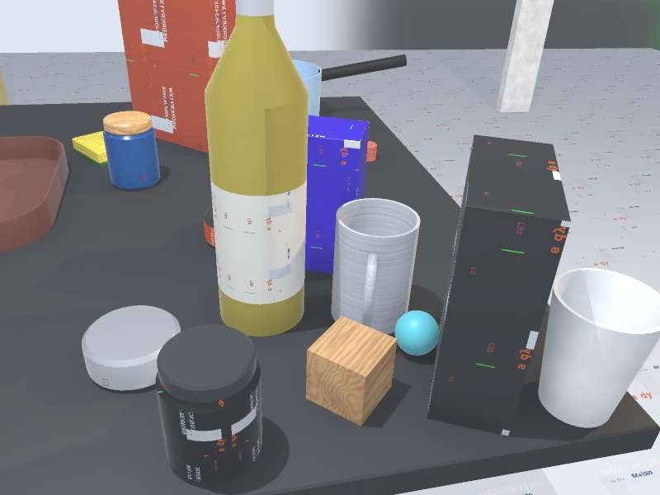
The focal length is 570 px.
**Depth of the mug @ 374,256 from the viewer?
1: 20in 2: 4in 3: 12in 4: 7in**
1

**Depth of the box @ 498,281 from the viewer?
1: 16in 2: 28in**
1

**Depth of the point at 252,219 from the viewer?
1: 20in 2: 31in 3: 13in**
1

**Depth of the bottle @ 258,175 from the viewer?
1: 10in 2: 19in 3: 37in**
2

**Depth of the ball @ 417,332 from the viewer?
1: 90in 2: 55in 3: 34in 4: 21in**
4

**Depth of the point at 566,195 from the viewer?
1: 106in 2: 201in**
1

